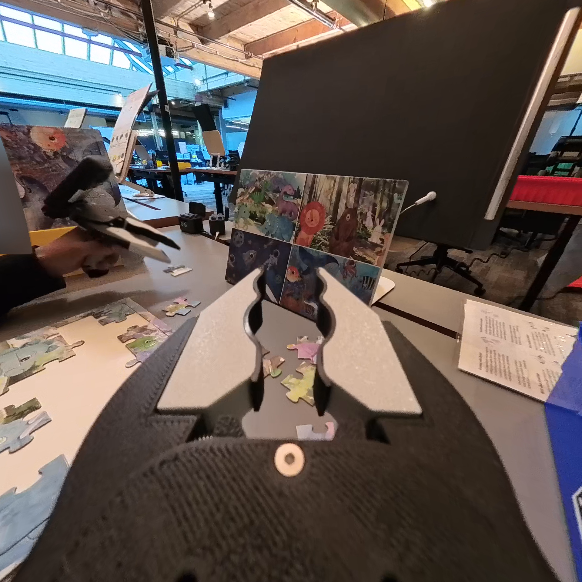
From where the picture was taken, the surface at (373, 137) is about 35 cm away.
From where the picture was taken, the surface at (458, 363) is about 32 cm away.
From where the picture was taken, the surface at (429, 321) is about 40 cm away.
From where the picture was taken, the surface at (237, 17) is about 463 cm away.
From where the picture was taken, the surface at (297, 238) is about 40 cm away.
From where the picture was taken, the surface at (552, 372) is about 31 cm away.
